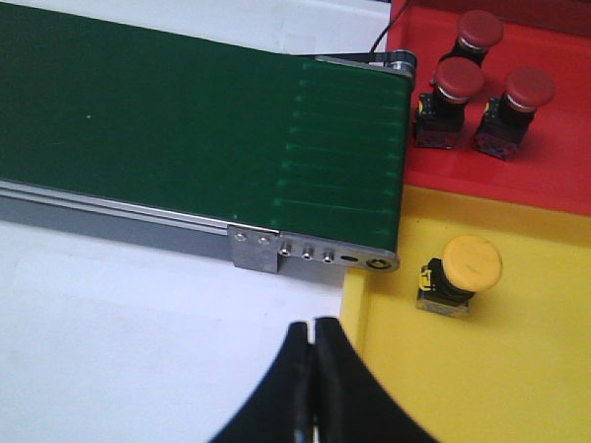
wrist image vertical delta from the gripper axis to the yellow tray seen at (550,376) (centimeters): down 15.2
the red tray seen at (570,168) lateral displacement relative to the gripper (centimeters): right 22.5
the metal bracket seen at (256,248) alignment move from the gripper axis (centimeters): left 4.1 and down 6.0
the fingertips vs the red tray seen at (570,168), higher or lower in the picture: lower
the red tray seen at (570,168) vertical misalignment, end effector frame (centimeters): down 3.4
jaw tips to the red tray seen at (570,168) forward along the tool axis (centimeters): 32.7
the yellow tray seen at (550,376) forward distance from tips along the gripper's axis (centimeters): 19.3
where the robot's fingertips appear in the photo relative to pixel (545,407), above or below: above
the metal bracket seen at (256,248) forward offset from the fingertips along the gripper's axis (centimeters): 20.8
